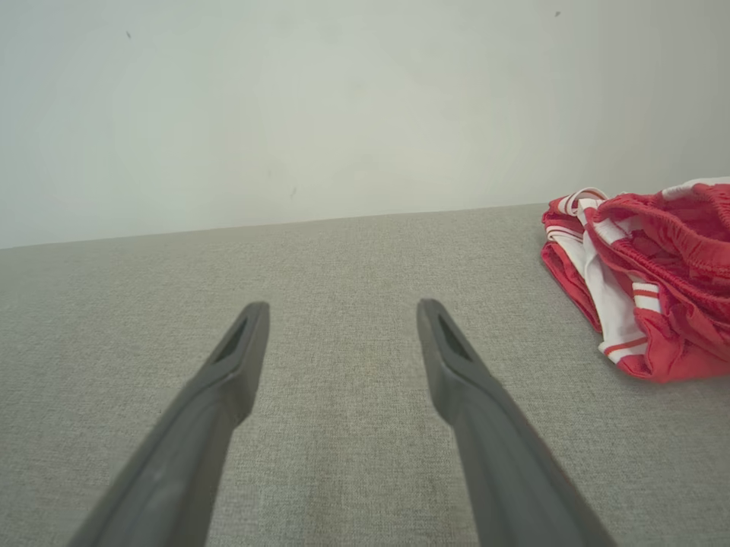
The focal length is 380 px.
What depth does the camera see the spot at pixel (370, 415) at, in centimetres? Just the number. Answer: 20.4
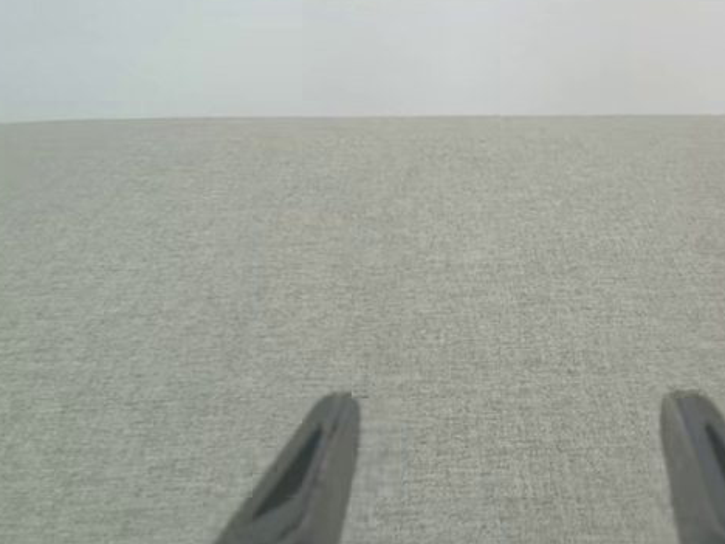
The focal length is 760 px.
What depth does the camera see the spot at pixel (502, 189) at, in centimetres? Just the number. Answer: 32.7
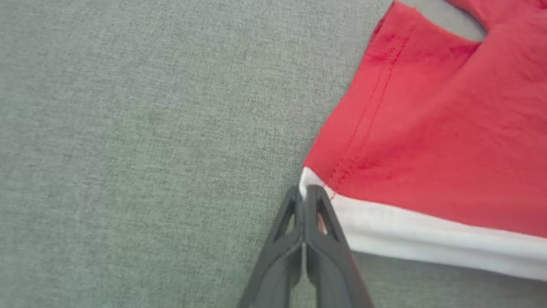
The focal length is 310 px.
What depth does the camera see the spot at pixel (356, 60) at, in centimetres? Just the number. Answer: 18.5
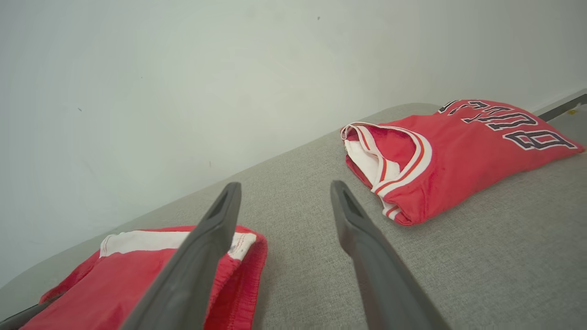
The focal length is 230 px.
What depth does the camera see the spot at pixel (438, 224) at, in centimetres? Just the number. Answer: 19.4
